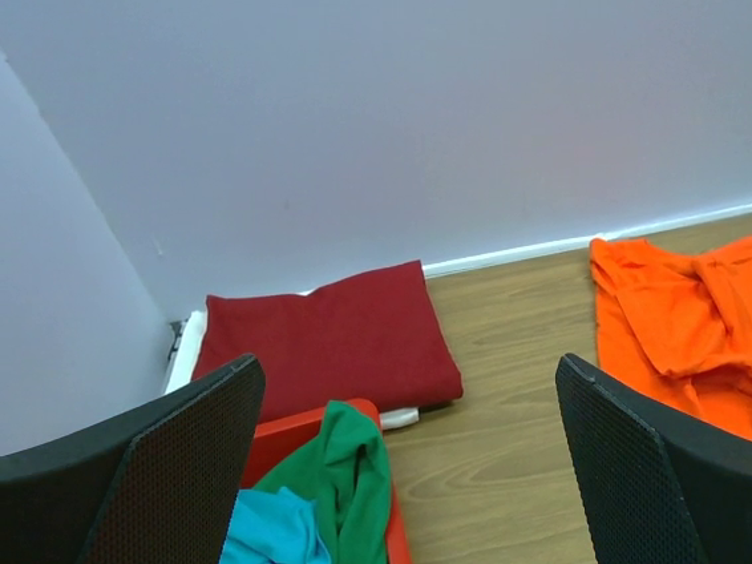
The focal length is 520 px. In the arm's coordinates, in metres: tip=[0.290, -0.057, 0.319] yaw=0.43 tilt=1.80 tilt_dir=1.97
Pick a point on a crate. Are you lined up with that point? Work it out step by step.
Crate: pixel (279, 438)
Going straight down, the gripper lands: below the image
Offset right in the image ≈ -0.149 m
Offset up in the image ≈ 0.166 m
Image right, in the arm's axes = (cos(yaw), sin(yaw)) = (cos(0.43), sin(0.43)) = (0.909, 0.417)
Image up, in the arm's axes = (-sin(yaw), cos(yaw)) = (-0.417, 0.909)
Move = offset right * image right + offset up * image up = -0.149 * (0.909, 0.417) + 0.166 * (-0.417, 0.909) = (-0.205, 0.089) m
New position = tip + move = (0.290, -0.057) + (-0.205, 0.089) = (0.085, 0.032) m
Distance to move = sqrt((-0.205)^2 + 0.089^2) = 0.223 m
Lined up (within 0.02 m)? 0.223 >= 0.02, so no
